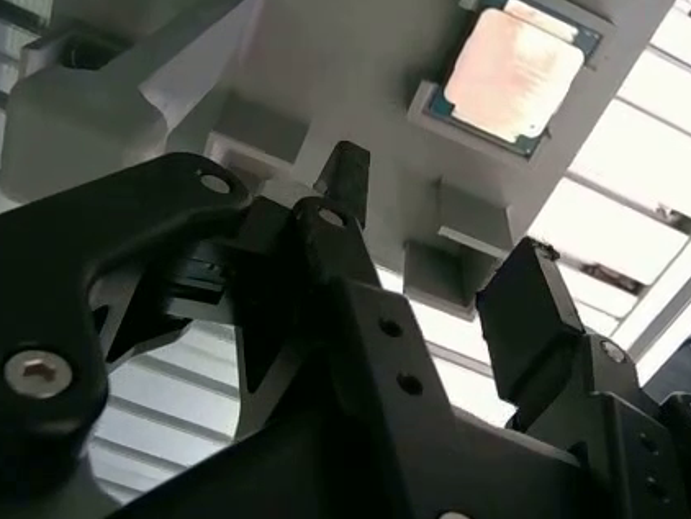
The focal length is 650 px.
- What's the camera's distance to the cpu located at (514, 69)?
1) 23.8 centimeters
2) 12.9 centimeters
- 1
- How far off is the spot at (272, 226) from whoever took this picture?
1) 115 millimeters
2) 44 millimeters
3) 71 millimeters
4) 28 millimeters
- 1
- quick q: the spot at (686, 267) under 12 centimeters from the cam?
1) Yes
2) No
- 2
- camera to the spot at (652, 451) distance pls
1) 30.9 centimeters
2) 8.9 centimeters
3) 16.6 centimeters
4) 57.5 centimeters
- 2
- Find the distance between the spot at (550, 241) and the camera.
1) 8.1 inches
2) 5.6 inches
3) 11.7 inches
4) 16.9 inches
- 3
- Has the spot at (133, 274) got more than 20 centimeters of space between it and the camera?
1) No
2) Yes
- 1
